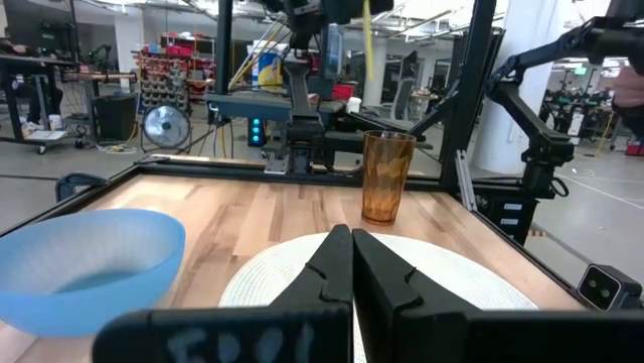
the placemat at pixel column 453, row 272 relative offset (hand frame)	Right 5.5 inches, down 6.6 inches and forward 9.0 inches
